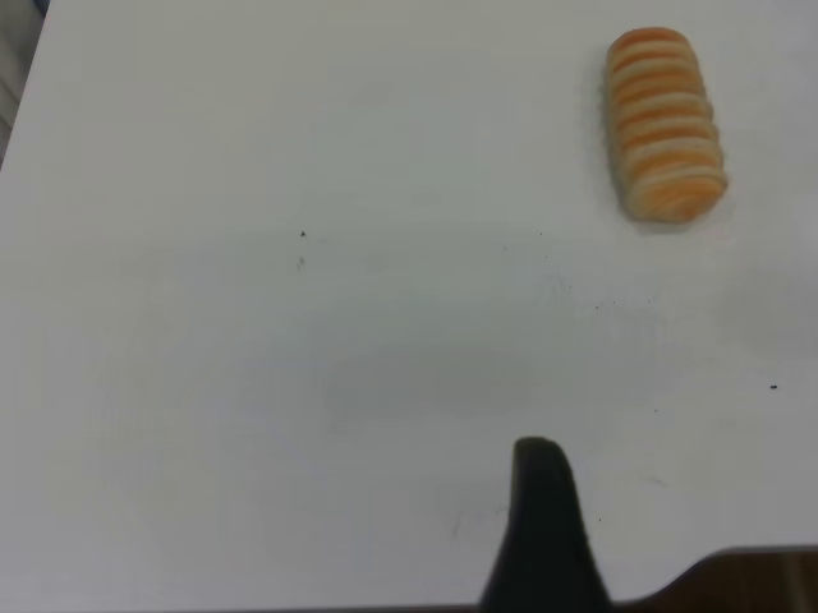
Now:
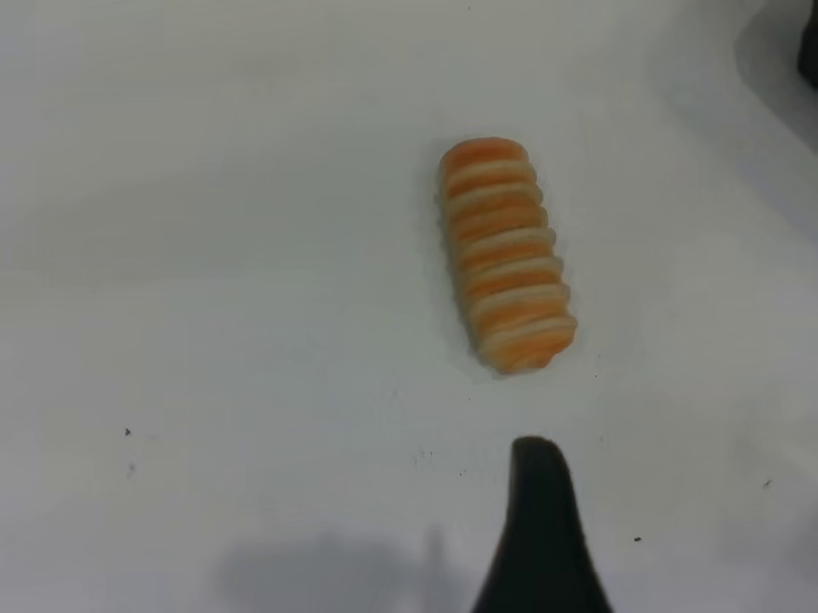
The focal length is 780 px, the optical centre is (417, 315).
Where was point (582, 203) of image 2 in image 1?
[741, 102]
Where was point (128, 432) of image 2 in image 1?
[303, 233]
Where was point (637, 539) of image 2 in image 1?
[774, 387]
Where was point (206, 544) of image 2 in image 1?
[354, 329]
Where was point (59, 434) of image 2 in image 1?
[245, 229]
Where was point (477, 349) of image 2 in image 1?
[625, 207]
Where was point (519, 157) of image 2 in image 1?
[683, 42]
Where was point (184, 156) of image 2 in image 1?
[381, 39]
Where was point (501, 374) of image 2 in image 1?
[647, 228]
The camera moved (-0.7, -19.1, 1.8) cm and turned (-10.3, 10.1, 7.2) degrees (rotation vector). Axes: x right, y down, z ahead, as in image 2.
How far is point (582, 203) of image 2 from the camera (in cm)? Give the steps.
In image 1: (741, 102)
Lens distortion: small
Without the rotation = (741, 102) rotated by (10.3, -10.1, -7.2) degrees = (568, -74)
Shift in y = -74 - 203 = -277 px
Pixels from centre = -74 - 315 = -389 px
Depth = (focal length × move down - pixels from centre × move ahead) / shift = (780 × (-19.1) - (-389) × 1.8) / (-277) = (-14898 - (-700.2)) / (-277) = -14197.8 / (-277) = 51.3 cm
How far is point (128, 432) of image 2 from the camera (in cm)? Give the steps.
In image 1: (303, 233)
Lens distortion: small
Without the rotation = (303, 233) rotated by (10.3, -10.1, -7.2) degrees = (131, 105)
Shift in y = 105 - 432 = -327 px
Pixels from centre = 105 - 315 = -210 px
Depth = (focal length × move down - pixels from centre × move ahead) / shift = (780 × (-19.1) - (-210) × 1.8) / (-327) = (-14898 - (-378)) / (-327) = -14520 / (-327) = 44.4 cm
